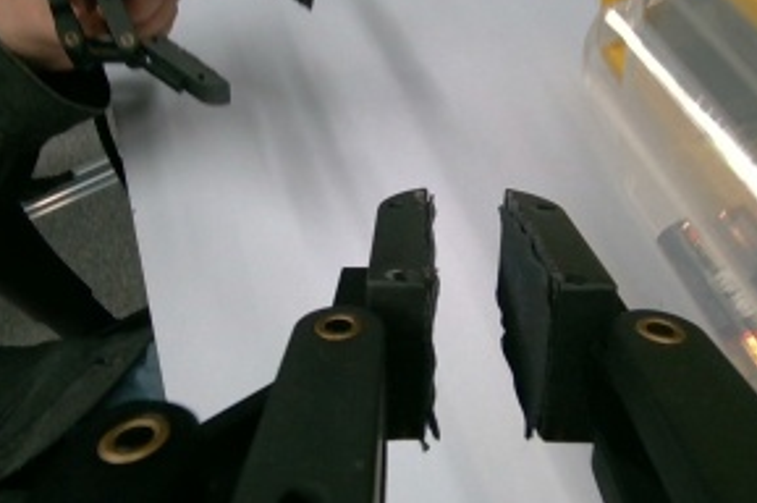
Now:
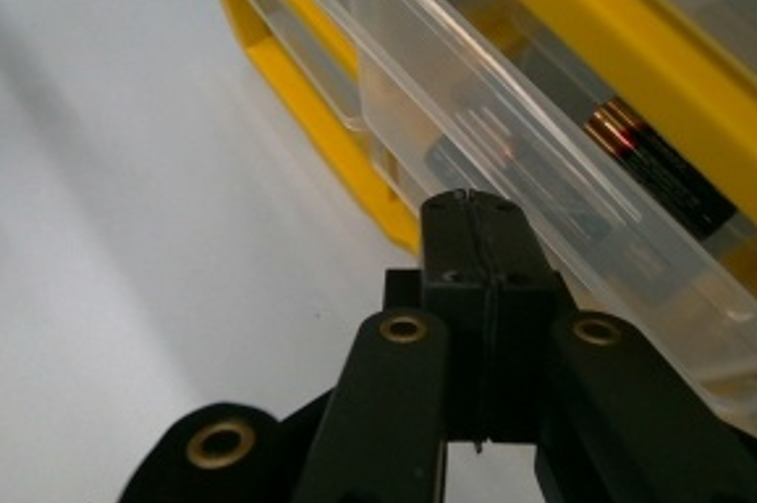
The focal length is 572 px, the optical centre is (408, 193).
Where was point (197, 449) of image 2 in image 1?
on the gripper
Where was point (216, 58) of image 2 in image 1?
[567, 60]
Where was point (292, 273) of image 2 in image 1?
[634, 258]
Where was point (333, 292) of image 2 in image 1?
[677, 283]
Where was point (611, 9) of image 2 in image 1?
out of view
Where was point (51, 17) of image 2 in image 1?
[426, 15]
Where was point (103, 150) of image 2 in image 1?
[463, 125]
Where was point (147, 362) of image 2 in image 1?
[492, 309]
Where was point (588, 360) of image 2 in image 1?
on the gripper
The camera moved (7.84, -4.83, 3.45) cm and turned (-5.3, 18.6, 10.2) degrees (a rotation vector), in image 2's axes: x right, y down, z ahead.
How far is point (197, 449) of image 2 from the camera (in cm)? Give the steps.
Match in image 1: it moves with the camera, so can't triangulate
Depth ≈ 5.7 cm
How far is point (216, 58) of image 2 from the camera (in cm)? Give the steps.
Match in image 1: (567, 60)
Lens distortion: small
Corrected for the turn = (567, 60) rotated by (5.3, -18.6, -10.2) degrees = (349, -2)
Shift in x = 349 − 216 = 133 px
Pixels from centre = 349 − 408 = -59 px
Depth = (focal length × move right − pixels from centre × move ahead) ÷ shift = (572 × 7.84 − (-59) × 3.45) ÷ 133 = (4484.48 − (-203.55)) ÷ 133 = 4688.03 ÷ 133 = 35.2 cm
